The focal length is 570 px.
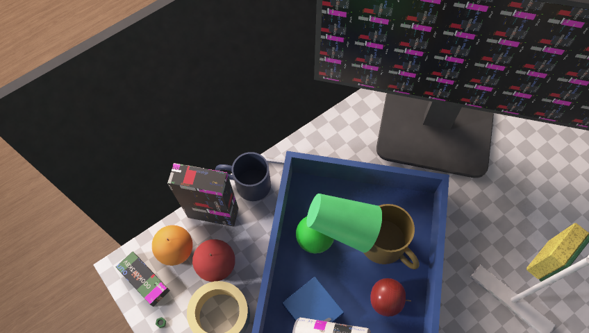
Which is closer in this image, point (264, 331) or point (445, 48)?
point (445, 48)

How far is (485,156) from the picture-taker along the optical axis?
1.125 m

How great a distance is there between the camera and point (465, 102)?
1027 mm

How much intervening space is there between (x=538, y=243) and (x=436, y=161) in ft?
0.783

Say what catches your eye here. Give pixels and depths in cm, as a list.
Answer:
- monitor (457, 70): 94.6 cm
- box (142, 279): 102.4 cm
- sponge (559, 252): 82.1 cm

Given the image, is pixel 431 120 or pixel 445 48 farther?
pixel 431 120

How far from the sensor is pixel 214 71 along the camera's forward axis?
4.391 feet

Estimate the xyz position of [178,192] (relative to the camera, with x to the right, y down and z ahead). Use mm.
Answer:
(-193, 44, 959)

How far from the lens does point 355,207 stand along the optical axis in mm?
964

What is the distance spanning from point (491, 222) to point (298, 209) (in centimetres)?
36.5

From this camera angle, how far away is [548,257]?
832 millimetres

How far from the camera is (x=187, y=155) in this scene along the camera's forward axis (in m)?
1.582

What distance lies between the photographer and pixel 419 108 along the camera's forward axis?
1.168 meters

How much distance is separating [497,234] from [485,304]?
134 mm

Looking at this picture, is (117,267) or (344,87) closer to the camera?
(117,267)

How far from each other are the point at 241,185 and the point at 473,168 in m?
0.452

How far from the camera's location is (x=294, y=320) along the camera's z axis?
101.4cm

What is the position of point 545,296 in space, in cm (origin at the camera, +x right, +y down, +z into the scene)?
(45.0, 23.3, 102.7)
